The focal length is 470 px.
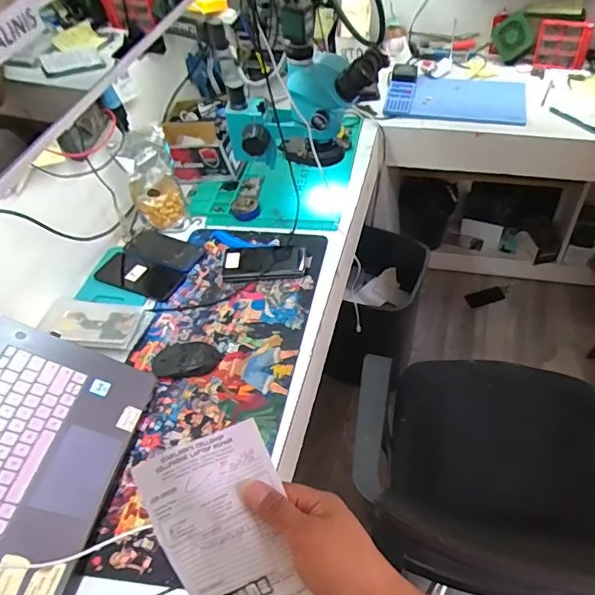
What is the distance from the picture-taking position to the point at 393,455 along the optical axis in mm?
947

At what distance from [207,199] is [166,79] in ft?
0.91

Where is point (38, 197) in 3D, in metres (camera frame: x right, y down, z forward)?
(-0.410, -0.153, 0.895)

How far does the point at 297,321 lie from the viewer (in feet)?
2.89

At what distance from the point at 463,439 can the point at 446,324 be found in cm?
89.5

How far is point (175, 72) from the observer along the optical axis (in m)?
1.22

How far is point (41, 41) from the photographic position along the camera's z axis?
1.58 metres

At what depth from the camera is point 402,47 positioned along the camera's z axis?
141.6cm

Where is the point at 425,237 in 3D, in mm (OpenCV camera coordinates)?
(513, -227, 1845)

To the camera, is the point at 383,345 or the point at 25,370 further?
the point at 383,345

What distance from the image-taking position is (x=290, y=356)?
2.726ft

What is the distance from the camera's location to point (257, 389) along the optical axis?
0.79 m

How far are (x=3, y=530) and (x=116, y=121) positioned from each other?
0.72 metres

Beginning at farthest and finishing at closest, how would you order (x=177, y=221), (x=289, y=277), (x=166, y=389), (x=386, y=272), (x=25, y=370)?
1. (x=386, y=272)
2. (x=177, y=221)
3. (x=289, y=277)
4. (x=166, y=389)
5. (x=25, y=370)

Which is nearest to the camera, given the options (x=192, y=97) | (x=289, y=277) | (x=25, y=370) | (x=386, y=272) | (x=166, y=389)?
(x=25, y=370)

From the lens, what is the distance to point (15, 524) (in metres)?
0.62

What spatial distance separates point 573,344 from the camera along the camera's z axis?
5.240 ft

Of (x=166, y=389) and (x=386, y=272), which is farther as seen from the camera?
(x=386, y=272)

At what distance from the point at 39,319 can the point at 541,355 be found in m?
1.52

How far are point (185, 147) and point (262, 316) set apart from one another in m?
0.47

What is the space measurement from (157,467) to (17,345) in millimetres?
439

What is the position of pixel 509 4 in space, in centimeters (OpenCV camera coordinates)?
(58.8, -79.0, 130.2)

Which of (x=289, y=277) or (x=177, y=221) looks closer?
(x=289, y=277)
